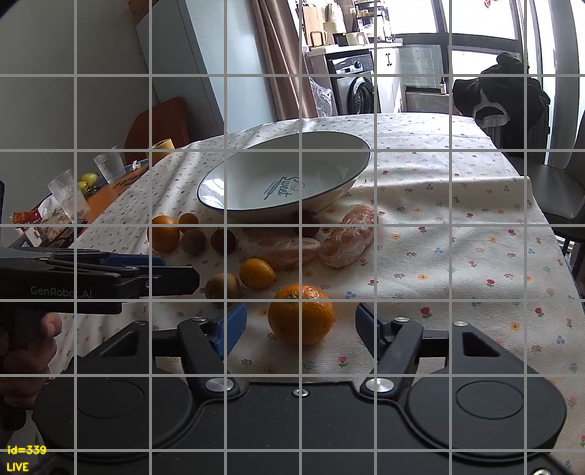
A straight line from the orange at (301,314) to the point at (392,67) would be 2699 millimetres long.
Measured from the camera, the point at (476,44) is 1633 millimetres away.
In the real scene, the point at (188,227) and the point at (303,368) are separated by 214 millimetres, point to point.
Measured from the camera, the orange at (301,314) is 154 millimetres away.
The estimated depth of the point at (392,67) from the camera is 2080 millimetres.
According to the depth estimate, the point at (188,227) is 296 millimetres from the camera.
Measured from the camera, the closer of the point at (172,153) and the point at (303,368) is the point at (303,368).
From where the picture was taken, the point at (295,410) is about 50 millimetres away.
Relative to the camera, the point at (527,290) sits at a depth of 146 millimetres.
